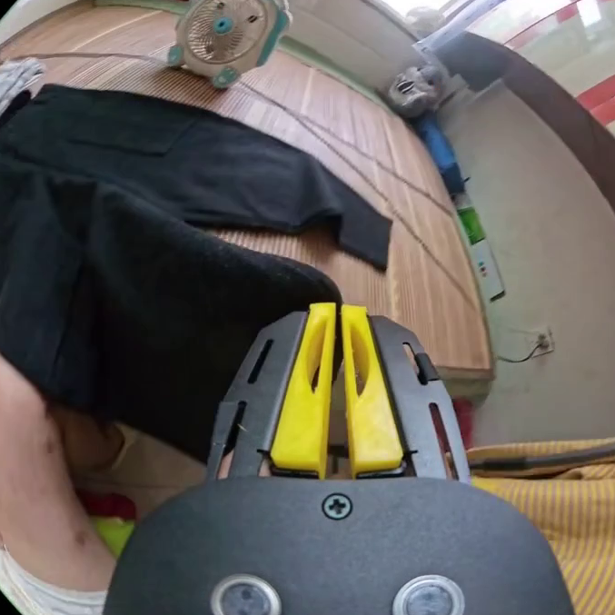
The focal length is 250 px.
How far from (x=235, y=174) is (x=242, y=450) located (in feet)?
1.636

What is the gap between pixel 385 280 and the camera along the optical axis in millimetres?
559

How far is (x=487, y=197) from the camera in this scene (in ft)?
3.388

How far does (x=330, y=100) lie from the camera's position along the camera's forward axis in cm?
82.6

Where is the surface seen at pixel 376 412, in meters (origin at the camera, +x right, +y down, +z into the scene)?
(0.019, 0.031, 0.068)

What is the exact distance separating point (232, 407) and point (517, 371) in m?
1.157

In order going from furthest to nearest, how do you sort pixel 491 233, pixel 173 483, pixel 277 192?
pixel 491 233, pixel 173 483, pixel 277 192

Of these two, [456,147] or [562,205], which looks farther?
[456,147]

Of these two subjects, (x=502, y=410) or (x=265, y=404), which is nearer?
(x=265, y=404)

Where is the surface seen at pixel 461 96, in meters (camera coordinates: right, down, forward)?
(0.993, -1.480, 1.185)

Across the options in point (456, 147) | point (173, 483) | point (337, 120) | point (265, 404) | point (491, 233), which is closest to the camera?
point (265, 404)

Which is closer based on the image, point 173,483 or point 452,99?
point 173,483

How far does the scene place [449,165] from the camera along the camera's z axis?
1.049 metres

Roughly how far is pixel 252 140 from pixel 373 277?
41.6 centimetres

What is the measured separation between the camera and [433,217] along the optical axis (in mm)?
836

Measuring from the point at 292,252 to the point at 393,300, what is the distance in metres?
0.253

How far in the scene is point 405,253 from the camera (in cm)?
63.8

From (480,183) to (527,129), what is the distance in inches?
16.54

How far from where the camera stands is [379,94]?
1.221 m

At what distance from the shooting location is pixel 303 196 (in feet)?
1.636

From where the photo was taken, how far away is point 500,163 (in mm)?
961

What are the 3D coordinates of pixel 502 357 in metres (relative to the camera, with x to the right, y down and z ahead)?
(0.824, 0.213, 0.865)

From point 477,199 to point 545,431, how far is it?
1.170m
